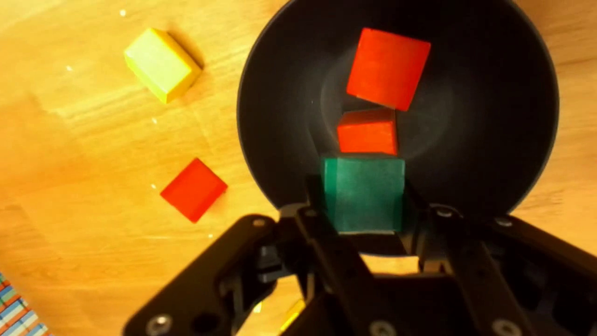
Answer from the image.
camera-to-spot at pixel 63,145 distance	0.353 metres
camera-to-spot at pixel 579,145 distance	0.226 metres
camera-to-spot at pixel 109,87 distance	0.304 metres
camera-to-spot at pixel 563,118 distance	0.221 metres
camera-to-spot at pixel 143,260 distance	0.406 metres
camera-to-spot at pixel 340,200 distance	0.144 metres
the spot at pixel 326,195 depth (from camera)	0.146 metres
